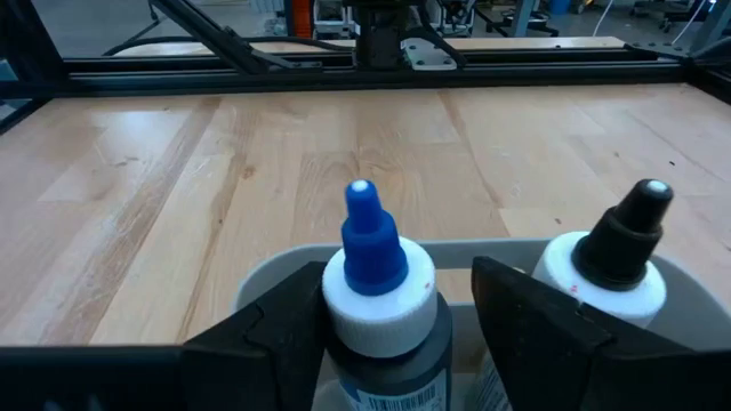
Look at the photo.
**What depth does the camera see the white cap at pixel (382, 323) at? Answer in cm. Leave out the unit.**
7.8

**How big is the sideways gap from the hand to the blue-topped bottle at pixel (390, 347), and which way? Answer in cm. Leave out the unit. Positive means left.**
0.5

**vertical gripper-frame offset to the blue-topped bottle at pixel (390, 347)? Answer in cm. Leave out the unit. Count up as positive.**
-0.3

